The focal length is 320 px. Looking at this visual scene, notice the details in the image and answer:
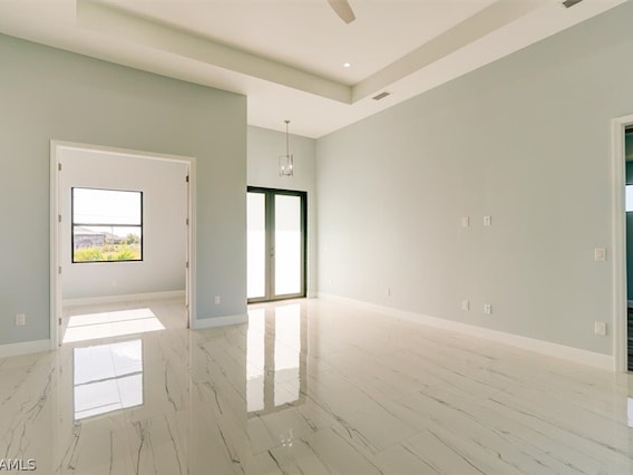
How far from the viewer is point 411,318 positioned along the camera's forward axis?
16.9 feet

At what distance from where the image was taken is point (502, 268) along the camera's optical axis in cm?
406

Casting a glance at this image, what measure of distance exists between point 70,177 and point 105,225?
1110 millimetres

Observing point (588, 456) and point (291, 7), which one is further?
point (291, 7)

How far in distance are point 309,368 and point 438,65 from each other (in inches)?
157

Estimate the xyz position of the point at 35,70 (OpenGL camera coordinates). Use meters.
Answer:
(-3.24, 1.91, -3.63)

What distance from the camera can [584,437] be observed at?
209 cm

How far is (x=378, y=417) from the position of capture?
2.31 meters

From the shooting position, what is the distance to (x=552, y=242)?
11.9 feet

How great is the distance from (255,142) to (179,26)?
9.31 feet

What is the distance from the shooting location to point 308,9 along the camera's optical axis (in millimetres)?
3417

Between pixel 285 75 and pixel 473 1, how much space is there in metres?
2.43

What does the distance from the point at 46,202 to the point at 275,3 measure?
11.3 feet

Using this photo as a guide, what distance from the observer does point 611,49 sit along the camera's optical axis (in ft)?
10.5

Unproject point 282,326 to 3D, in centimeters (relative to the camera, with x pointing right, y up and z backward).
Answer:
(-52, -135, -483)

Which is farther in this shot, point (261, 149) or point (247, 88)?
point (261, 149)

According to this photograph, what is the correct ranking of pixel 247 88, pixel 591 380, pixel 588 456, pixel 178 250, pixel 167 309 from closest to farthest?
1. pixel 588 456
2. pixel 591 380
3. pixel 247 88
4. pixel 167 309
5. pixel 178 250

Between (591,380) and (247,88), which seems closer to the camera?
(591,380)

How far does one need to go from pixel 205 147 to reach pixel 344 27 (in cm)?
247

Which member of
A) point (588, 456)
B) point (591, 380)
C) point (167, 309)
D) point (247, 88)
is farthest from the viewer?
point (167, 309)

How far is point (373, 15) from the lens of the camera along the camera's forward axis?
11.5ft

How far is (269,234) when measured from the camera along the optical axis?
264 inches

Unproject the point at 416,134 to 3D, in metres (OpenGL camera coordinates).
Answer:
(1.59, 1.64, -5.10)
